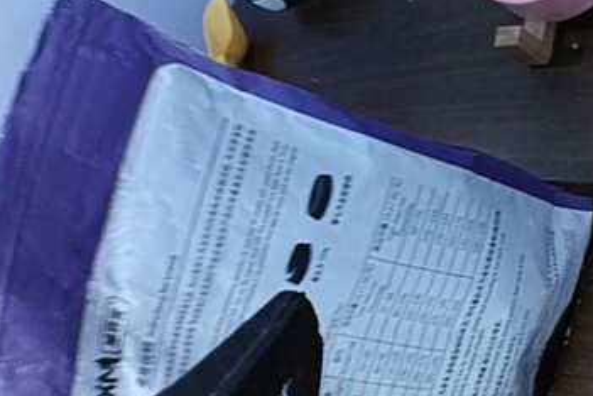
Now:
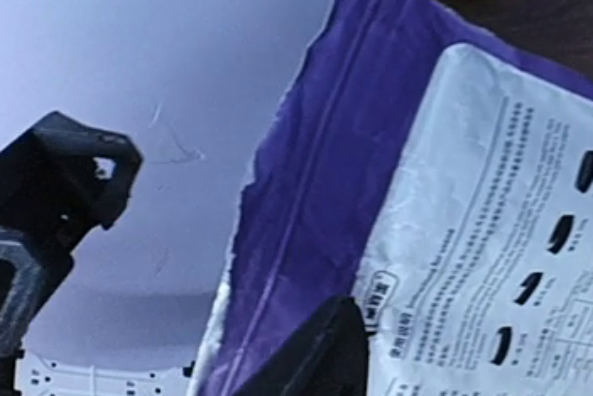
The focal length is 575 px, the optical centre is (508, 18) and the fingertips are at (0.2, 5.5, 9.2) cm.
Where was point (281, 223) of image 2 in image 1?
[3, 242]
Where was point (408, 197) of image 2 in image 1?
[128, 221]
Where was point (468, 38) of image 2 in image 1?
[181, 58]
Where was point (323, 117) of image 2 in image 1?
[38, 141]
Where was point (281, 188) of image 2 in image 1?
[1, 209]
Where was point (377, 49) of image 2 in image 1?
[87, 73]
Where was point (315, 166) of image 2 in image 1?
[32, 188]
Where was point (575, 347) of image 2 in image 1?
[348, 384]
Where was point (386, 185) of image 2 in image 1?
[105, 208]
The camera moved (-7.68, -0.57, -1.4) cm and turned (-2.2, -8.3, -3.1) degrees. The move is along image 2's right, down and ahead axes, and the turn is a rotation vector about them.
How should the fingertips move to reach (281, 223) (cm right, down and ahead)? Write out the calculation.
Match in image 1: (3, 242)
Lens distortion: too large to triangulate
Estimated depth ≈ 16.8 cm
Right of the camera ≈ -7.4 cm
Down from the camera ≈ 6.6 cm
From the fingertips = (right, down, depth) − fingertips = (-7.4, 6.6, 16.8) − (0.2, 5.5, 9.2) = (-7.6, 1.1, 7.6) cm
Between the fingers? no
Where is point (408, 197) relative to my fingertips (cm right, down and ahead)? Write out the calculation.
Match in image 1: (128, 221)
Lens distortion: too large to triangulate
Estimated depth ≈ 19.6 cm
Right of the camera ≈ -3.6 cm
Down from the camera ≈ 6.4 cm
From the fingertips = (right, down, depth) − fingertips = (-3.6, 6.4, 19.6) − (0.2, 5.5, 9.2) = (-3.8, 0.9, 10.4) cm
Between the fingers? no
